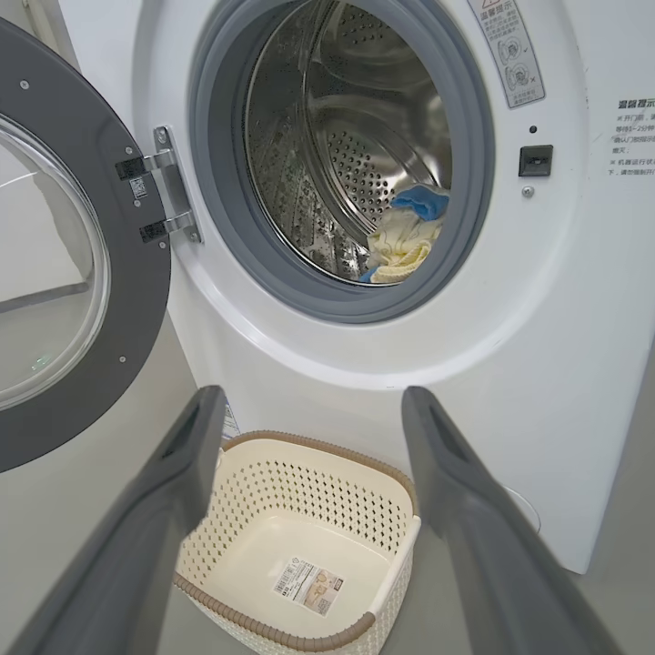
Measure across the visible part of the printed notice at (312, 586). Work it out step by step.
True span: about 7.1 cm
Edge pixels: (283, 572), (335, 598)
Span in pixels = sqrt((335 - 283)^2 + (598 - 572)^2) = 58 px
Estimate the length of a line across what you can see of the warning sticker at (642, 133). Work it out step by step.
True span: about 4.6 cm
Edge pixels: (633, 178), (649, 99)
Span in pixels = sqrt((649 - 633)^2 + (178 - 99)^2) = 81 px
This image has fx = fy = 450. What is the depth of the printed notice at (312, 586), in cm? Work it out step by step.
Depth = focal length * true span / span in pixels = 450 * 7.1 / 58 = 55.1 cm
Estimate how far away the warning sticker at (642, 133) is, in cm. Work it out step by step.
Depth = focal length * true span / span in pixels = 450 * 4.6 / 81 = 25.6 cm
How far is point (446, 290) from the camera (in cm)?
41.5
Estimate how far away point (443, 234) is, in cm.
38.4
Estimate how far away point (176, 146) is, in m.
0.506
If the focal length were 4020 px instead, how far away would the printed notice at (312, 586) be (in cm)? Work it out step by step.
Depth = focal length * true span / span in pixels = 4020 * 7.1 / 58 = 492.1 cm
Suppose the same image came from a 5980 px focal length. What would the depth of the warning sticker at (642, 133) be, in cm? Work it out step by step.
Depth = focal length * true span / span in pixels = 5980 * 4.6 / 81 = 339.6 cm
